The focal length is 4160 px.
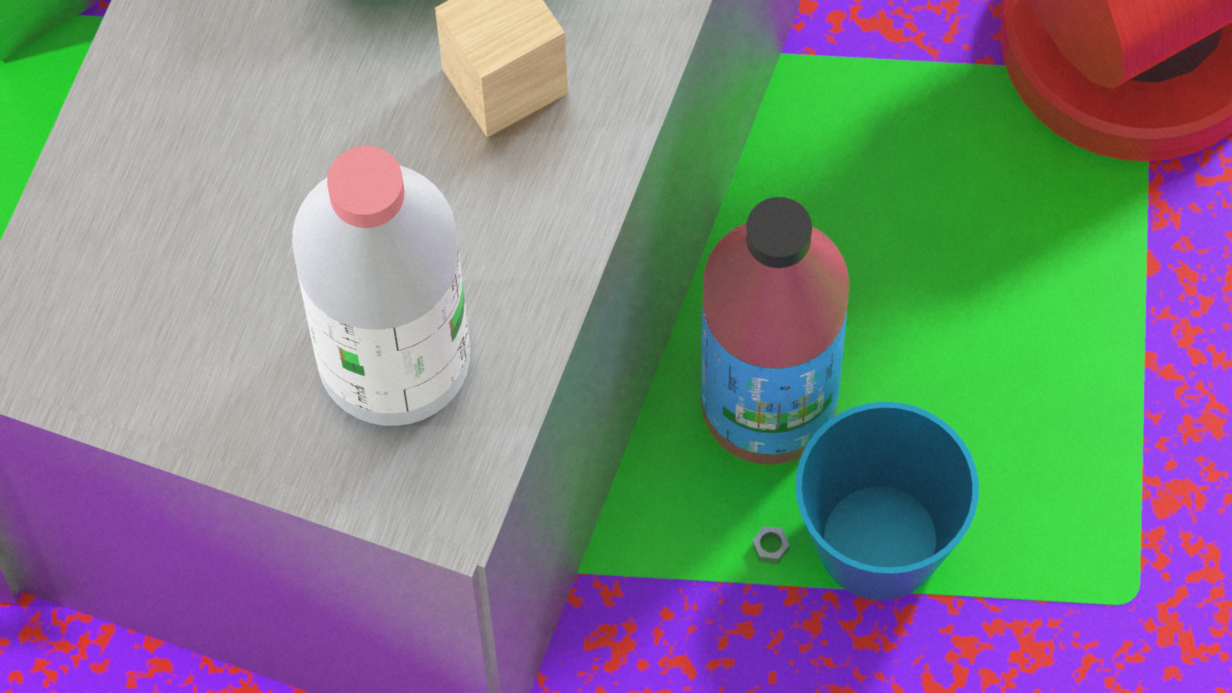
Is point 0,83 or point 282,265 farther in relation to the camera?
point 0,83

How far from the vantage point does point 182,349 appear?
5.974 ft

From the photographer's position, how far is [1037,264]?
2.12m

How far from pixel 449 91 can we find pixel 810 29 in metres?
0.36

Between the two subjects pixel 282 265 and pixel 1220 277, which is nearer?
pixel 282 265

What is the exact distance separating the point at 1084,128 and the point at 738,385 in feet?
0.84

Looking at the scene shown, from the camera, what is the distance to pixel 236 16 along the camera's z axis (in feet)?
6.18

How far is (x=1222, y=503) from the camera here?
2075mm

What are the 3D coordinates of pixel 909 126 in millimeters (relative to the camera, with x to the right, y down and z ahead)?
(152, -114, 2155)

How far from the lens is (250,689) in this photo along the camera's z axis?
6.709 ft

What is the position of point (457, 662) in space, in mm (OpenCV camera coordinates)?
(-73, 145, 1904)

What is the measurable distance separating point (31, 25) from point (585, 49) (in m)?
0.41

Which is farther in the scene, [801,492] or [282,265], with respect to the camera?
[801,492]

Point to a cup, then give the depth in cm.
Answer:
(885, 497), 207.3 cm

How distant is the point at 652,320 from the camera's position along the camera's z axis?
2.03 m

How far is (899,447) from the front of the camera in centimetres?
204.1

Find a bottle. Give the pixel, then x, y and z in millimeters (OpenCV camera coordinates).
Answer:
(772, 333), at (73, -6, 1938)

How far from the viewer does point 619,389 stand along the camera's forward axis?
1997 mm

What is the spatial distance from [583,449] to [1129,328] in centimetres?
32.5
